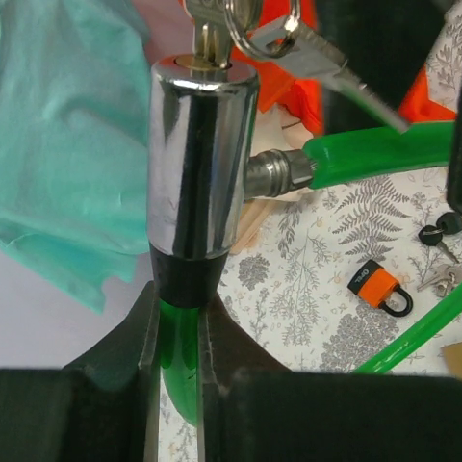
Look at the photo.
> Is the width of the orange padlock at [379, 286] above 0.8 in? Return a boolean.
true
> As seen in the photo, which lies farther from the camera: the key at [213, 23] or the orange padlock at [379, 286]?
The orange padlock, it's more distant.
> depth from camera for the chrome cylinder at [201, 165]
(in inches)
The depth is 3.2 in.
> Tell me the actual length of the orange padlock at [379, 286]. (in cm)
I'd guess 7.0 cm.
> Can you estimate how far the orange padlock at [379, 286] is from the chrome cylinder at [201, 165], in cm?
46.6 cm or so.
